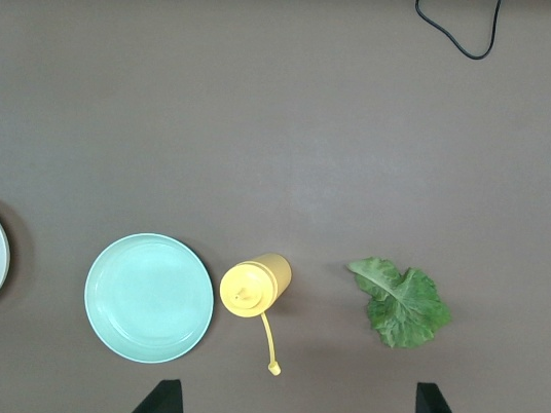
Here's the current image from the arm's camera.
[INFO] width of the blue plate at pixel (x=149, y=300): 20 cm
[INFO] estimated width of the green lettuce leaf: 11 cm
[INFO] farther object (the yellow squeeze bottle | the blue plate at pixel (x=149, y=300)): The blue plate
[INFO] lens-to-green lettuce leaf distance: 60 cm
